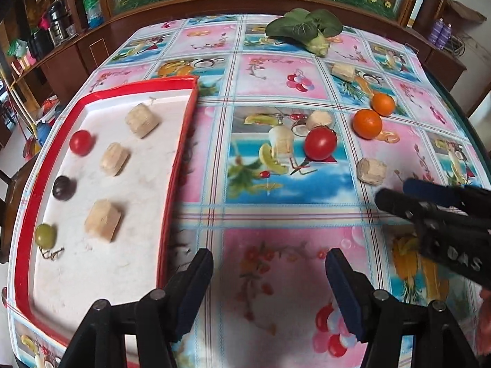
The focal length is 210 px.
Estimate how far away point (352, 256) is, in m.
0.163
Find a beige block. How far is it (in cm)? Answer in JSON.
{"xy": [372, 171], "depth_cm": 18.2}
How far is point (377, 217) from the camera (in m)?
0.182
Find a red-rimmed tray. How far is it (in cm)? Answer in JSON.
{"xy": [178, 151], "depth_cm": 15.9}
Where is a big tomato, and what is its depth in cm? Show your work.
Location: (319, 142)
Edges: (320, 125), (320, 161)
Apparent span = 161 - 125 = 36 px
Real span ≈ 3.4 cm
Distance = focal length * real span / apparent span = 210 * 3.4 / 36 = 19.8 cm
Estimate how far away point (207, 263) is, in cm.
10.2
